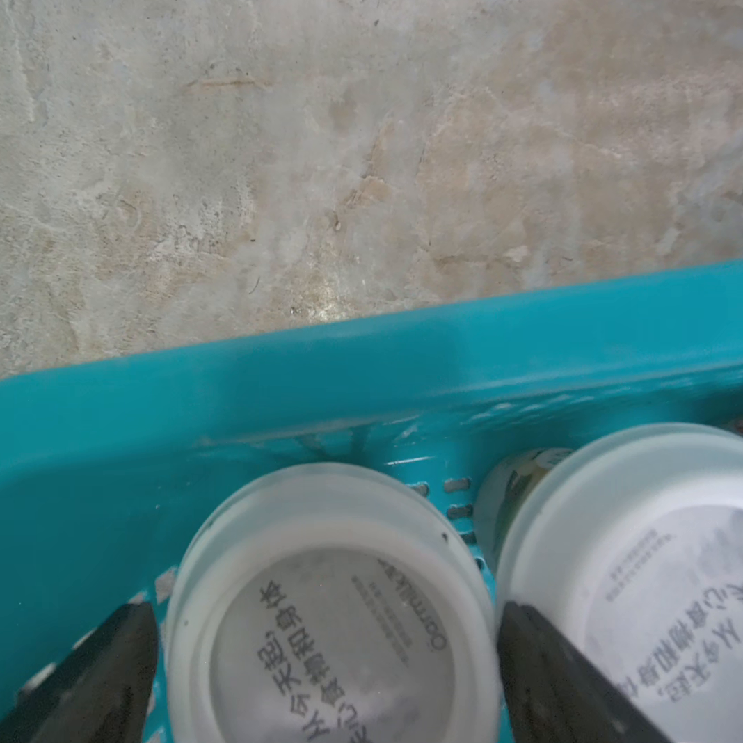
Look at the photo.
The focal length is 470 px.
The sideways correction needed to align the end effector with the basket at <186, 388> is 0.8 inches to the left.
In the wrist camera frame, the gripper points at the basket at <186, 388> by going up.
